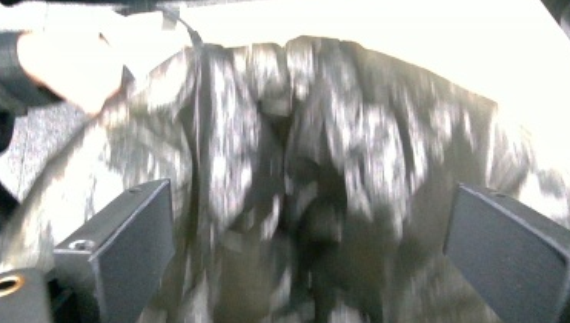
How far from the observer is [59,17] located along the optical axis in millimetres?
1298

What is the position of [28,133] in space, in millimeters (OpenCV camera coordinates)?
(-876, -97, 1111)

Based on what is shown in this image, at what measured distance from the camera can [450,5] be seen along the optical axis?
1.559ft

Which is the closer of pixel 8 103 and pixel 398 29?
pixel 8 103

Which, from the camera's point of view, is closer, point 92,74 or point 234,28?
point 92,74

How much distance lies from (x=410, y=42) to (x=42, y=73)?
0.413 m

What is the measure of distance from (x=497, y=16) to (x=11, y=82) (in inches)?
22.91

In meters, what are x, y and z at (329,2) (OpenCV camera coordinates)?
(0.061, -0.218, 0.464)

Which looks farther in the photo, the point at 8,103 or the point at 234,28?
the point at 234,28

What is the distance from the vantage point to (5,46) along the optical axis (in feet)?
0.945

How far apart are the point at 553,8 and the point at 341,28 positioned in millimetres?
1303

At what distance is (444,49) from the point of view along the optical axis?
434mm

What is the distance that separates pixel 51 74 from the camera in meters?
0.294

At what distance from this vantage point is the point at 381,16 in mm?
456

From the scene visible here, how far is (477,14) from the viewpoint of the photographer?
18.48 inches

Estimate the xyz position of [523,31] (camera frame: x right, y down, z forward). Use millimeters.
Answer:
(319, -174, 458)

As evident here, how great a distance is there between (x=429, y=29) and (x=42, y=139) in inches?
47.64

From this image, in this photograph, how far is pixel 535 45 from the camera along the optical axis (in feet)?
1.466

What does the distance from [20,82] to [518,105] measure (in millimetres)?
527

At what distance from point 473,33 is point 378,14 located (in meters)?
0.128

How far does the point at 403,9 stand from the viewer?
46.5cm
